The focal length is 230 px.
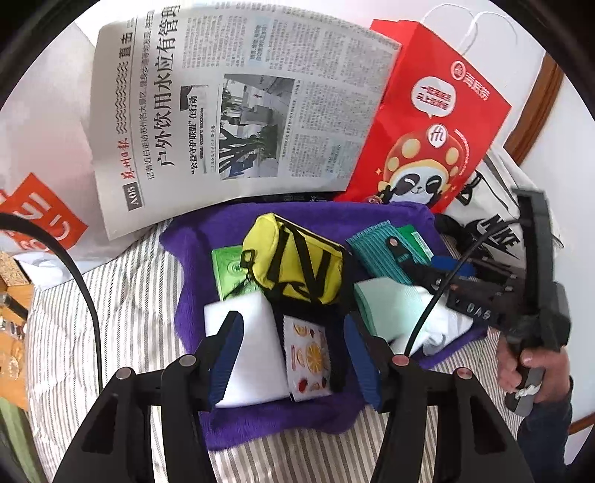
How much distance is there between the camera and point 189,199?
185 mm

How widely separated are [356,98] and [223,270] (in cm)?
20.7

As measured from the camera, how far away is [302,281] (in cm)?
20.2

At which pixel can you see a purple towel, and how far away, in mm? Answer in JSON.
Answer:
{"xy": [282, 415], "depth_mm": 134}

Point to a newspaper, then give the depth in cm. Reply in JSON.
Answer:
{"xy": [231, 111], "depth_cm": 16.2}

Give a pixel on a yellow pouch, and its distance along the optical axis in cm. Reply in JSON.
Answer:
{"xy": [293, 256], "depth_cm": 20.7}

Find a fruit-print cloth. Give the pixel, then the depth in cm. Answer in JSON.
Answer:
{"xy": [310, 356], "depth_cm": 17.1}

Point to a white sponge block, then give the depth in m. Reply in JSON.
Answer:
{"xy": [245, 356], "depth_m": 0.147}

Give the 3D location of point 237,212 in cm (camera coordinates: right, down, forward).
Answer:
(-5.9, -4.8, 23.0)

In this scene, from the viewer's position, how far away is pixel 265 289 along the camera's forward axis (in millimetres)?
177

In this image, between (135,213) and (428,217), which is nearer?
(135,213)

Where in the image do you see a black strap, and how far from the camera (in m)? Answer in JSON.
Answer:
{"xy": [347, 282], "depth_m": 0.214}

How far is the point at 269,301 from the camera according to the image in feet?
0.567

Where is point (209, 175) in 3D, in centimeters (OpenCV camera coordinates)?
(-7.8, -7.7, 19.3)

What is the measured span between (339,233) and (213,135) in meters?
0.185

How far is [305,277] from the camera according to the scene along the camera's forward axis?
0.206m

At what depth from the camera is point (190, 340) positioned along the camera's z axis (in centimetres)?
15.0

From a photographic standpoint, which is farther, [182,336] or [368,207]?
[368,207]

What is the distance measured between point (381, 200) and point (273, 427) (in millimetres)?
295

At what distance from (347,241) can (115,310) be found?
10.57 inches

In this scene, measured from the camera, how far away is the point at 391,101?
0.183m

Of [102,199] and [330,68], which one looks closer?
[102,199]

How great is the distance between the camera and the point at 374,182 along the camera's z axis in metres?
0.271
